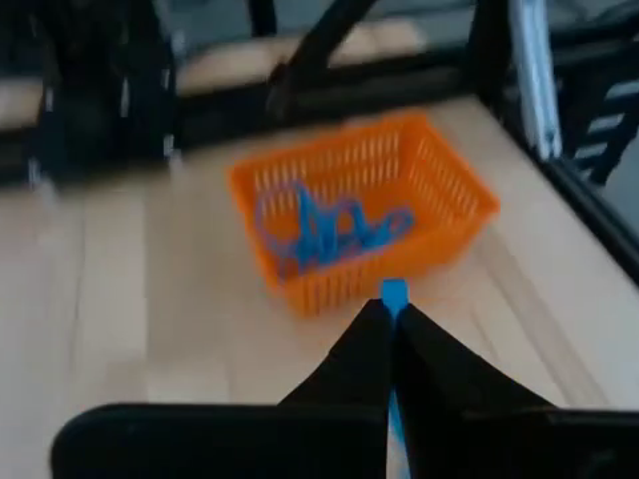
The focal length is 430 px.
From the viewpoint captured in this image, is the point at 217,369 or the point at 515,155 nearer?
the point at 217,369

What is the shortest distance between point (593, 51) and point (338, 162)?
0.29 metres

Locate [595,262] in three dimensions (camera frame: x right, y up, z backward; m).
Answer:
(0.181, -0.015, -0.271)

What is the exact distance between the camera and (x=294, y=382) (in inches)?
9.54

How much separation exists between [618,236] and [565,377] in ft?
0.39

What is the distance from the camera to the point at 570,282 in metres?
0.26

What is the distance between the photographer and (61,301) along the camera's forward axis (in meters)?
0.29

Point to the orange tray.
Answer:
(361, 212)

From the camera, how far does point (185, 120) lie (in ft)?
1.26

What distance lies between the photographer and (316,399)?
2.35 inches

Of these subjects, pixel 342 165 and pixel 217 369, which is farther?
pixel 342 165

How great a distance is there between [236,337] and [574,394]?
19.4 centimetres

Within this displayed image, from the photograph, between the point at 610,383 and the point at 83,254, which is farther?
the point at 83,254

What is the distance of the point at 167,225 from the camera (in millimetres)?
329

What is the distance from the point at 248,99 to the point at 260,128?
0.097ft

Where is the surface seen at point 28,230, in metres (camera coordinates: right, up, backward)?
(-0.223, 0.007, -0.342)

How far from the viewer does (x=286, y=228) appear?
1.038 feet

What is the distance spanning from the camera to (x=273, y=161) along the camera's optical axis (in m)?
0.30
